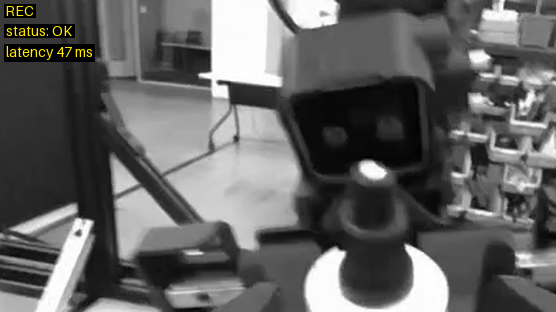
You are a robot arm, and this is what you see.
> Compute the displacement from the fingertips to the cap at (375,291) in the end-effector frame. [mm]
left: 5 mm, then up: 9 mm, then back: 14 mm
